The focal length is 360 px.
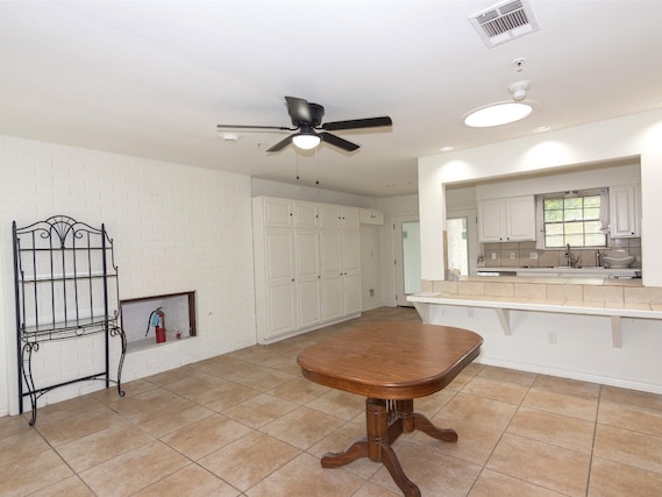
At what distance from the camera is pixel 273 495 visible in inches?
79.9

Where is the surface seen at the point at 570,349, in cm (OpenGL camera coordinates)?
(238, -101, -357)

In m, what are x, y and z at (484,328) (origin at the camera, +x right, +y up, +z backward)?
(1.74, -0.91, -4.06)

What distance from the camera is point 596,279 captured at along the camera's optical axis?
144 inches

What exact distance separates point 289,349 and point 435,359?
125 inches

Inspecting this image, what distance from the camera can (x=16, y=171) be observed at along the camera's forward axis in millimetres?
3180

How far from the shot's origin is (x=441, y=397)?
323 centimetres

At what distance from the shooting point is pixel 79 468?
233 cm

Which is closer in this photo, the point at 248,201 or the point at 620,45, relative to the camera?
the point at 620,45

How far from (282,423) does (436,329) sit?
1.44m

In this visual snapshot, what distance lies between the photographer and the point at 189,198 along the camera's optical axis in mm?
4452

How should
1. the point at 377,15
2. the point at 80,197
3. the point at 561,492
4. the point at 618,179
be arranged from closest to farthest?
1. the point at 377,15
2. the point at 561,492
3. the point at 80,197
4. the point at 618,179

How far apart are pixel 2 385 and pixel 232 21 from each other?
143 inches

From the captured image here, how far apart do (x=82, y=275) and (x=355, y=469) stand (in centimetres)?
308

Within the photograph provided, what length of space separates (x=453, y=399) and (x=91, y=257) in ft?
12.5

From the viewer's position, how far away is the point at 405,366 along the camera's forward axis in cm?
193

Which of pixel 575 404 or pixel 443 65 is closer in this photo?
pixel 443 65

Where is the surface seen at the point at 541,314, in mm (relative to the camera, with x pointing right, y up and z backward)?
(2163, -682, -3686)

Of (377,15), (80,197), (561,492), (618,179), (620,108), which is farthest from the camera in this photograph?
(618,179)

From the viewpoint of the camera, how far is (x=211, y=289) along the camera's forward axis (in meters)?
4.68

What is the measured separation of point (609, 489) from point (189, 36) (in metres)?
3.28

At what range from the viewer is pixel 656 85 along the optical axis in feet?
8.27

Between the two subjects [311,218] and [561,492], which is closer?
[561,492]
